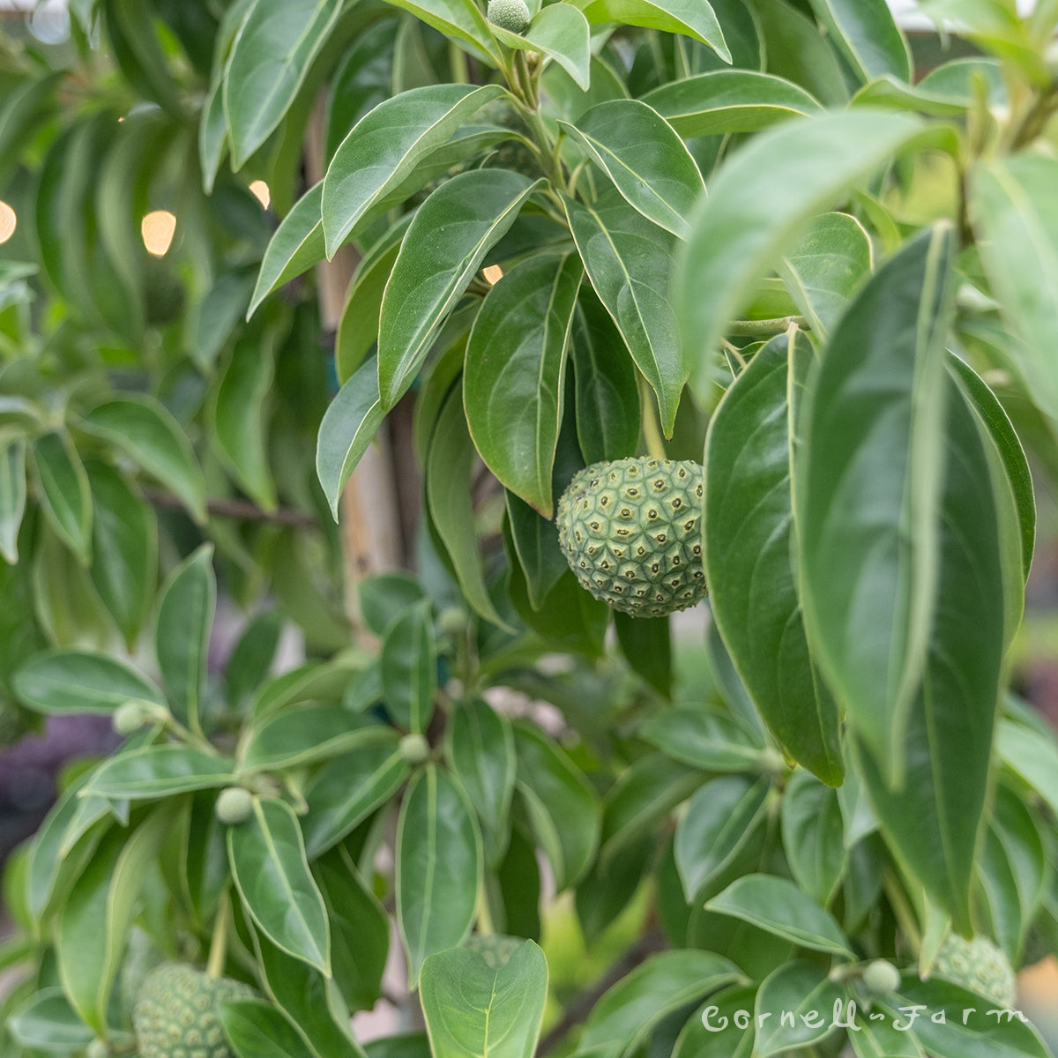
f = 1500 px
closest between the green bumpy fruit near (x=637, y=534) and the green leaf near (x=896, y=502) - the green leaf
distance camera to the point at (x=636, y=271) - 9.9 inches
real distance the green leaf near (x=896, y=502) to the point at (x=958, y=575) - 0.7 inches
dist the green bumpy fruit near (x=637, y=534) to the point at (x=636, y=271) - 1.7 inches
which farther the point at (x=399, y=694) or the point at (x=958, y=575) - the point at (x=399, y=694)
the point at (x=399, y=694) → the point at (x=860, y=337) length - 7.3 inches
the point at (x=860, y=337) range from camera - 7.4 inches
